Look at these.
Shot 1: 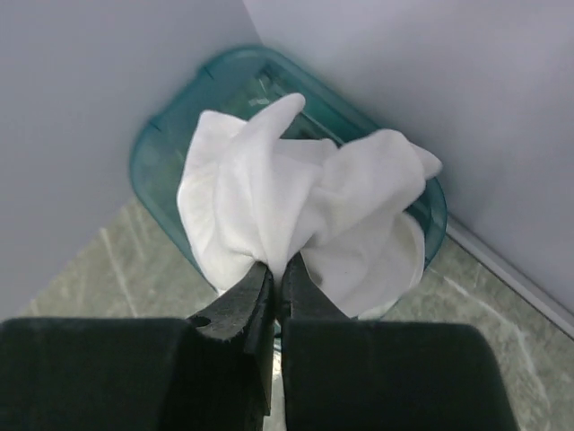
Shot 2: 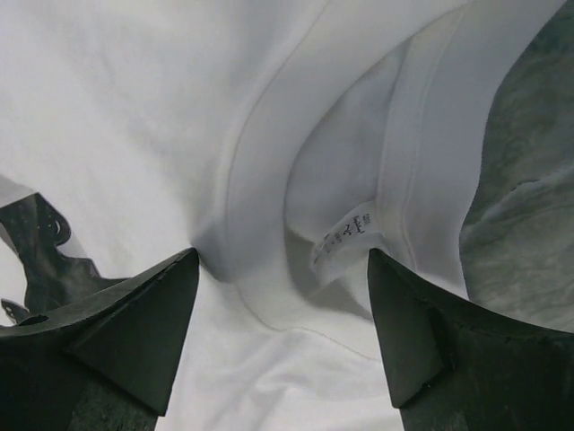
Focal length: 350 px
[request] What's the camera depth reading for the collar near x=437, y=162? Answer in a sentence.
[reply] I'd estimate 12.4 cm.
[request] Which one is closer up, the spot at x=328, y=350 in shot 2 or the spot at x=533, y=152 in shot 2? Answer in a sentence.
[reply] The closer one is the spot at x=533, y=152 in shot 2.
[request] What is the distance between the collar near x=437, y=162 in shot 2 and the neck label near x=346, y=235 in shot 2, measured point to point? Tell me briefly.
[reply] Around 4.4 cm.
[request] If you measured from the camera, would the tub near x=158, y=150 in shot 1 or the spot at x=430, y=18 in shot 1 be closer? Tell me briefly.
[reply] Should be the spot at x=430, y=18 in shot 1.
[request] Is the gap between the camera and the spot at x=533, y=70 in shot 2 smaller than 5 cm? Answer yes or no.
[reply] no
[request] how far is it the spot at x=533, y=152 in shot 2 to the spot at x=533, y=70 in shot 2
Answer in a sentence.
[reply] My estimate is 2.7 cm.
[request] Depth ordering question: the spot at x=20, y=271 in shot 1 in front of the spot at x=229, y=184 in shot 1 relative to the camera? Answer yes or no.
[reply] no
